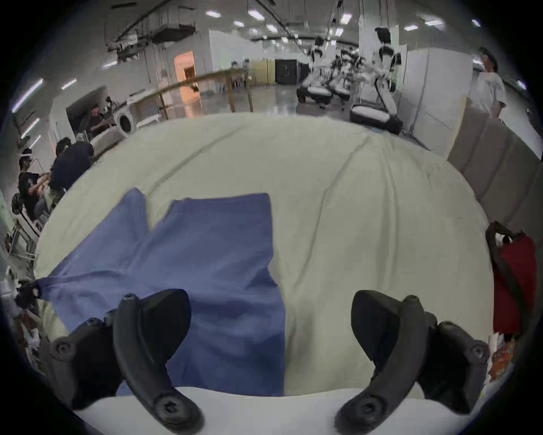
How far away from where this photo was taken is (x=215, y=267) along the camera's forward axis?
16.8cm

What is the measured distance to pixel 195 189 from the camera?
0.867ft

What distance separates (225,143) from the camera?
39.0 centimetres

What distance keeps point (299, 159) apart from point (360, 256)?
0.22m

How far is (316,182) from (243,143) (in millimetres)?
230

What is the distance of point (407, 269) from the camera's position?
0.494 feet

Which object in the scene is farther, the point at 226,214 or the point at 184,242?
the point at 226,214

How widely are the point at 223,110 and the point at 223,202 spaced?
11.822ft

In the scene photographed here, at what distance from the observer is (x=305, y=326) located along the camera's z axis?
127mm

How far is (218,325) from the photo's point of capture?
12.6 cm

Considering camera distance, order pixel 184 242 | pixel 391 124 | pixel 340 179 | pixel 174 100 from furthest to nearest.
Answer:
pixel 174 100 > pixel 391 124 > pixel 340 179 > pixel 184 242

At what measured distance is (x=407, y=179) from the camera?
27.2 centimetres

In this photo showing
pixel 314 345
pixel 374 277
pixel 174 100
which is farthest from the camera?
pixel 174 100

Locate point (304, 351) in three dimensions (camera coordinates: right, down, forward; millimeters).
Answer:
(30, 122, 111)

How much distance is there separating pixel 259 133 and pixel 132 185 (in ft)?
1.24

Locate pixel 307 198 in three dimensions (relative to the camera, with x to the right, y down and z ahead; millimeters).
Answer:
(54, -28, 236)

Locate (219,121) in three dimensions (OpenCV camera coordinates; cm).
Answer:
(-22.3, -40.8, 57.6)

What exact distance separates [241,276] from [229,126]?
53.5cm

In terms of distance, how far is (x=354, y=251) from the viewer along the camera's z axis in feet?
0.58

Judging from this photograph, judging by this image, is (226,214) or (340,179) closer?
(226,214)

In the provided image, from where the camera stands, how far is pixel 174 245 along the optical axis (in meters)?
0.18

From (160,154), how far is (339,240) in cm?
53.4

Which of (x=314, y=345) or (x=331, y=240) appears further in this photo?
(x=331, y=240)
